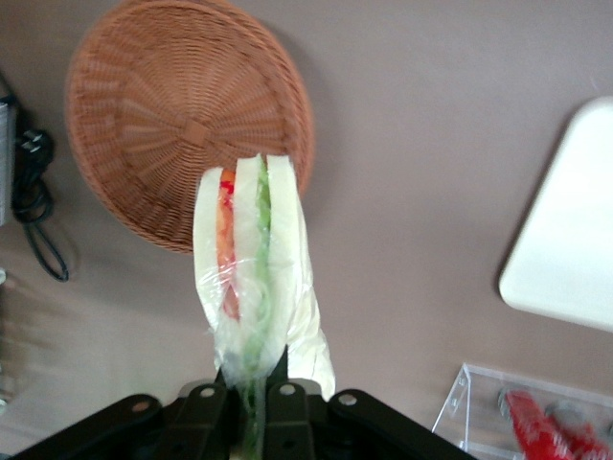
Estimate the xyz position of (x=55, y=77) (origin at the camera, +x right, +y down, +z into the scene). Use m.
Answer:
(-0.324, -0.201, 0.471)

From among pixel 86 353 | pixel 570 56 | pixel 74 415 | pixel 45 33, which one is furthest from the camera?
pixel 74 415

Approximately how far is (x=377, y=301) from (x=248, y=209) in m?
0.42

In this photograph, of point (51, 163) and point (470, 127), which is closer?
point (470, 127)

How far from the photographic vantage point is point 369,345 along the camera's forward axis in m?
0.56

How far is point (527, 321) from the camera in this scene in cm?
51.9

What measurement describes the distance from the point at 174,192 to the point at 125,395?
0.41 metres

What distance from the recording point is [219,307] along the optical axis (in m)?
0.14

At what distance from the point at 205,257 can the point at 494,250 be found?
1.463 ft

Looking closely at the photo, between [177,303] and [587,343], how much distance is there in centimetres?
60.2

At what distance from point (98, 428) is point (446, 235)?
18.09 inches

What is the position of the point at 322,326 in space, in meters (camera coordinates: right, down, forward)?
(0.020, 0.139, 0.565)

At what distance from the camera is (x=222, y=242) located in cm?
14.4

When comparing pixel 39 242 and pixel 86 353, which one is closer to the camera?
pixel 39 242

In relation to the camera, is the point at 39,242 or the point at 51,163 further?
the point at 39,242

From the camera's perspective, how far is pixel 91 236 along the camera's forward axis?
0.55 meters

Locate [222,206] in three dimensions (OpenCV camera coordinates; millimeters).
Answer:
(-35, -12, 152)

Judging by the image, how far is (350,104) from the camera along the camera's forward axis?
441mm

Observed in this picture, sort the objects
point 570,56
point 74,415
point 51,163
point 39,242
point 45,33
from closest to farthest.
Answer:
point 570,56 < point 45,33 < point 51,163 < point 39,242 < point 74,415

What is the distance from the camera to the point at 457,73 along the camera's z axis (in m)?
0.42

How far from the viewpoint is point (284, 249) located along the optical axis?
14.3 cm

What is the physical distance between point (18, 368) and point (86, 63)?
0.58 metres

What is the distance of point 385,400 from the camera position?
0.60 m
